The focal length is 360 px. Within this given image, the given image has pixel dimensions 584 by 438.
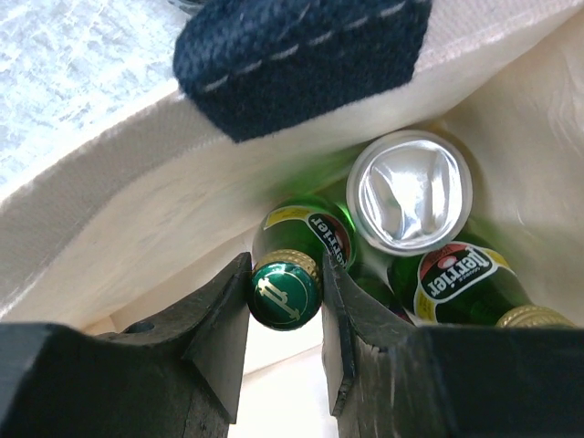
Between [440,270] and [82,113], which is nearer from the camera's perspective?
[440,270]

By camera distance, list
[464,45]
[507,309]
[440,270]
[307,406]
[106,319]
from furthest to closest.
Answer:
1. [106,319]
2. [440,270]
3. [507,309]
4. [464,45]
5. [307,406]

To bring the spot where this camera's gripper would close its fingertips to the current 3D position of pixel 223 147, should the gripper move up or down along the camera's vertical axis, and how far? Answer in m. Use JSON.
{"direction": "up", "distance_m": 0.034}

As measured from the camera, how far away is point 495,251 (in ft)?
0.64

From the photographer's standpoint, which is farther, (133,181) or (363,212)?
(363,212)

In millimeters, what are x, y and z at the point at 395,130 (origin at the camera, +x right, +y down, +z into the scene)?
(43, -39, 160)

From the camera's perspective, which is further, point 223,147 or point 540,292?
point 540,292

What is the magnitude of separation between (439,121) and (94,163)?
166mm

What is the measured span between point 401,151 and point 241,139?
10.1 centimetres

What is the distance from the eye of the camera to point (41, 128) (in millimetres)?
326

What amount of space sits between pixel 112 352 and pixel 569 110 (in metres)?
0.12

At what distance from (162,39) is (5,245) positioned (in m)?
0.30

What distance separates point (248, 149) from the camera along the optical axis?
0.10 metres

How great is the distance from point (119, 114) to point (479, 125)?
0.494 feet

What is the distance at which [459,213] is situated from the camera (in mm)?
153

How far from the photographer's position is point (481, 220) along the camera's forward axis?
0.675 ft

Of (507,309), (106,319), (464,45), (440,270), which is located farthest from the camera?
(106,319)

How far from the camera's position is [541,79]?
10.1 cm

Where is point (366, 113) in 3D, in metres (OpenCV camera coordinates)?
(0.020, -0.031, 0.108)

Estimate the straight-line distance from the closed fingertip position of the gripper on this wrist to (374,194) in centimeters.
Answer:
4.9

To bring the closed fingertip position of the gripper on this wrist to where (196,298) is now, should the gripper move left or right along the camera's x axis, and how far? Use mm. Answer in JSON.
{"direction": "left", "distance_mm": 22}

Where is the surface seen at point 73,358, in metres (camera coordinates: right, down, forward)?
(-0.020, 0.013, 0.032)

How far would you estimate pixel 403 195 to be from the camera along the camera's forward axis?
15.5 cm

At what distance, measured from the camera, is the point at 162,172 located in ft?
0.26

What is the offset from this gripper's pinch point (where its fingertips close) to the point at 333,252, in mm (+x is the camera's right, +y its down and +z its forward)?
(21, -2, 14)

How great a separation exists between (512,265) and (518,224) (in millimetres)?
30

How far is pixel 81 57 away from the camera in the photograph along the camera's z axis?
0.32 m
